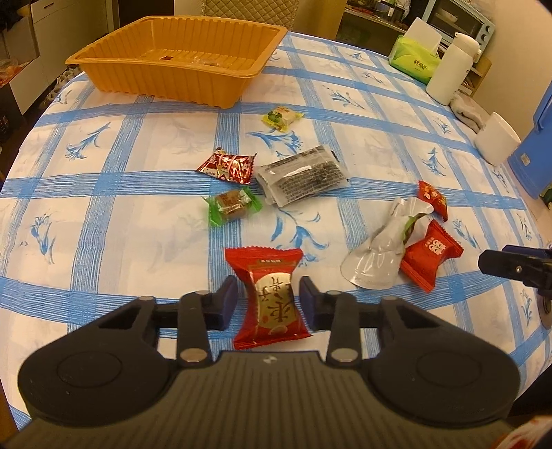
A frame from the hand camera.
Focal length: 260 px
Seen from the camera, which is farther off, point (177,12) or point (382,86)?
The more distant is point (177,12).

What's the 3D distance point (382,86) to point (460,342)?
That's roughly 485 mm.

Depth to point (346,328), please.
Depth: 73 mm.

